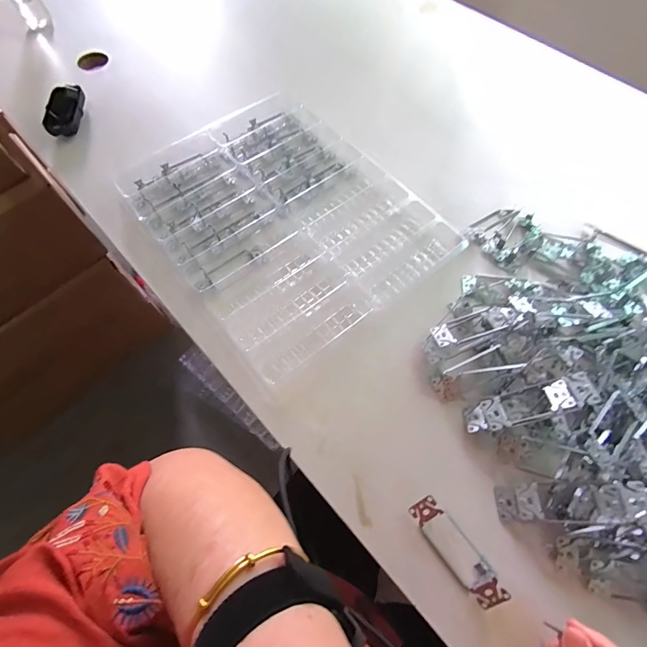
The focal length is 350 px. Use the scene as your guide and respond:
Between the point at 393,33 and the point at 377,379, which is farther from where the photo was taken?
the point at 393,33

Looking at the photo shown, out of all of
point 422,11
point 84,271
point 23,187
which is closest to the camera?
point 23,187

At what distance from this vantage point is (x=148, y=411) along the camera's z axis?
1320 mm

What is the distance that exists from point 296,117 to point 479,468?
1.972 ft

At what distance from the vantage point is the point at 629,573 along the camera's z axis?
13.60 inches

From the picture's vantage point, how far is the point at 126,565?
0.627 ft

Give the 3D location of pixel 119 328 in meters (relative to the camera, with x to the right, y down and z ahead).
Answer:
(-0.655, 0.016, 1.121)

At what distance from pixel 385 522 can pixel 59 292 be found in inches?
35.23

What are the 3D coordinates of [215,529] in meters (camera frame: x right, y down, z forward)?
(-0.060, 0.115, 0.196)

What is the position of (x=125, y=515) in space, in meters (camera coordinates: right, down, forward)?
(-0.123, 0.119, 0.217)

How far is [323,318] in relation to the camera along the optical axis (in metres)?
0.459

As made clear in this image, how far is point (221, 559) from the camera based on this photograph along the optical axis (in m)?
0.179

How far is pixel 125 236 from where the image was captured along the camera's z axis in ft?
1.620

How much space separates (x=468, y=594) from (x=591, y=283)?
38.7 centimetres

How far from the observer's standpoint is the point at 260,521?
20.9cm

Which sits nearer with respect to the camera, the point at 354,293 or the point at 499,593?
the point at 499,593

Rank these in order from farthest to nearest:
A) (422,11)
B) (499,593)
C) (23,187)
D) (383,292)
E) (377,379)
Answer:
(422,11), (23,187), (383,292), (377,379), (499,593)

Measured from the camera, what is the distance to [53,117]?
57.5cm

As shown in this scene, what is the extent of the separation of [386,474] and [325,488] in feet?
0.229

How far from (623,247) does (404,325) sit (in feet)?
1.091

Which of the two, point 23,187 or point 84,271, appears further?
point 84,271

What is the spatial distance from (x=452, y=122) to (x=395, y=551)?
2.169ft

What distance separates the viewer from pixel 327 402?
413mm
